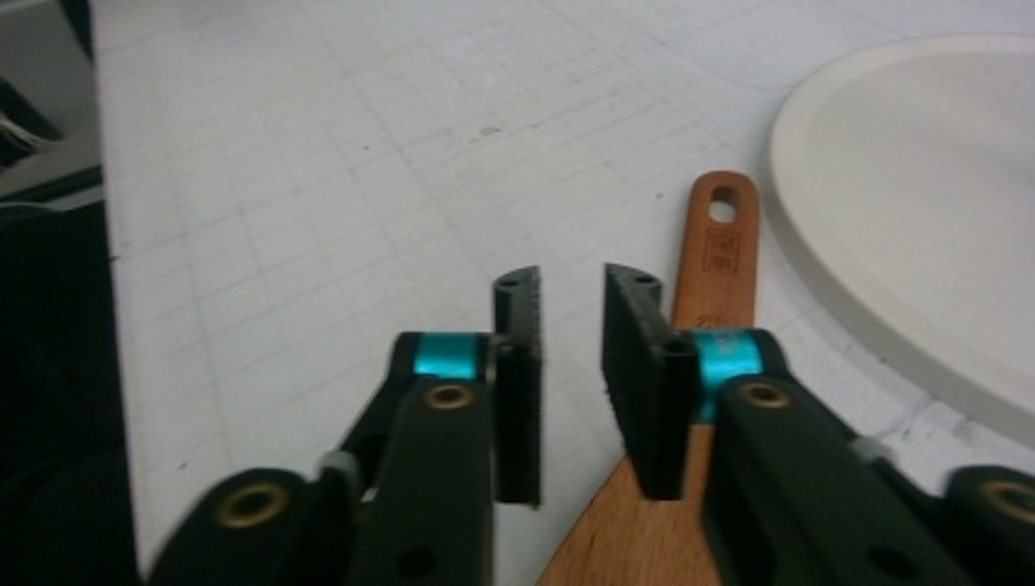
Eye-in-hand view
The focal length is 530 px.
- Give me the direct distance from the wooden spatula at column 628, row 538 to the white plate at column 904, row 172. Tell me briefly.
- 6in
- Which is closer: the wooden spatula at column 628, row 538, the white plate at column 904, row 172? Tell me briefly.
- the wooden spatula
